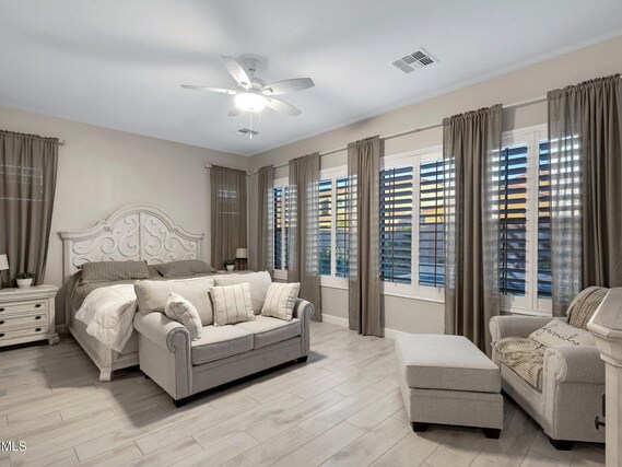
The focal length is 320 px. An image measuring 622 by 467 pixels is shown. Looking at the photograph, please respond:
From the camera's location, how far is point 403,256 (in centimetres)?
402

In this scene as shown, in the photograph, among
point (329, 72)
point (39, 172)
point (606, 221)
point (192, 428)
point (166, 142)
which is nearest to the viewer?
point (192, 428)

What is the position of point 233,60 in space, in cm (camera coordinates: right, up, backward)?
(-59, 131, -243)

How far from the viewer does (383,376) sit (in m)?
3.05

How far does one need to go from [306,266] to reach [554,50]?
3727 millimetres

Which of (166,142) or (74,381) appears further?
(166,142)

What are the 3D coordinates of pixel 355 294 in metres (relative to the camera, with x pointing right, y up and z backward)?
(0.59, -0.82, -4.39)

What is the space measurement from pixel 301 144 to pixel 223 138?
1272 mm

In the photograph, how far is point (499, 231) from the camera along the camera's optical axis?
10.6ft

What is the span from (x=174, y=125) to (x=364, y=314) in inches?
147

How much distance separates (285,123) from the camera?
15.1 ft

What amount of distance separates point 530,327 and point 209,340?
2.64 m

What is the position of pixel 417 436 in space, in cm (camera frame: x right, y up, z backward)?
(69, -133, -216)

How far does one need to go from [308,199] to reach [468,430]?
354 centimetres

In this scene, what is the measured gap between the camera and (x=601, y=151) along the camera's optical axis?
108 inches

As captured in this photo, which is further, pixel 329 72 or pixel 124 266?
pixel 124 266

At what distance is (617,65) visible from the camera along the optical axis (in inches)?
108

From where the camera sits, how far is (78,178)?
432cm

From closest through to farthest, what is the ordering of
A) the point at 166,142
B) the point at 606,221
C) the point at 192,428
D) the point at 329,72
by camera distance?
1. the point at 192,428
2. the point at 606,221
3. the point at 329,72
4. the point at 166,142

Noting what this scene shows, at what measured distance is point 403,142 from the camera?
13.3 feet

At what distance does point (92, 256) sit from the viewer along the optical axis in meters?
4.37

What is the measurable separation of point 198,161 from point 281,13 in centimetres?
371
